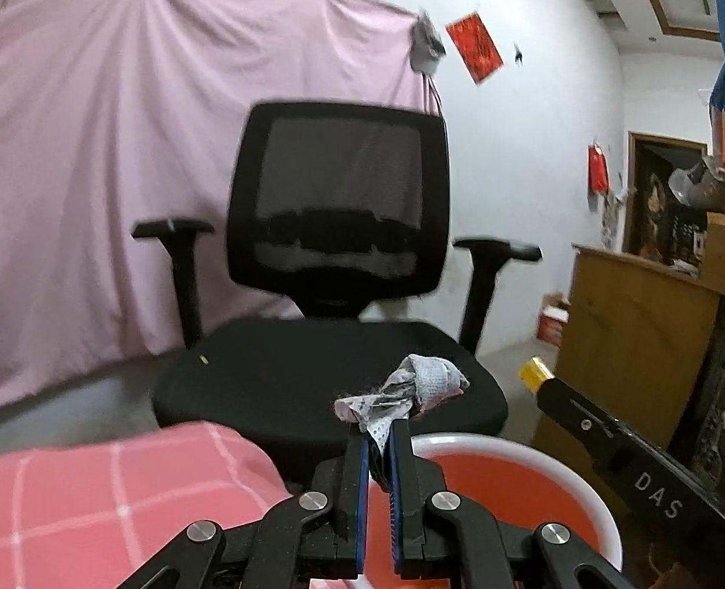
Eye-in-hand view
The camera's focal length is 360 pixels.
Depth to the orange bin at column 601, row 506, please. Use inches. Round it. Leave out the unit. 10
Estimate the real-world distance between the orange bin at column 601, row 506 and the spot at pixel column 298, row 544. Use inches. Round it. Leave out the unit. 14
Range to the spot at pixel column 374, row 335 in inches? Round it. Leave out the unit. 25
nearer the camera? the spot at pixel column 291, row 533 or the spot at pixel column 622, row 322 spot at pixel column 291, row 533
Seen from the camera, which is farther off, the spot at pixel column 298, row 544 or the spot at pixel column 421, row 165? spot at pixel column 421, row 165
